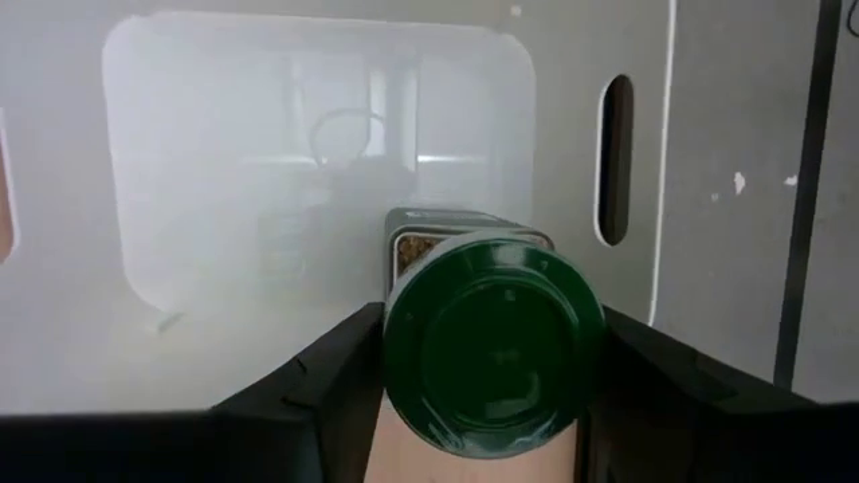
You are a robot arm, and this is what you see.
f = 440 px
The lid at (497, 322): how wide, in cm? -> I'd say 4.1 cm.
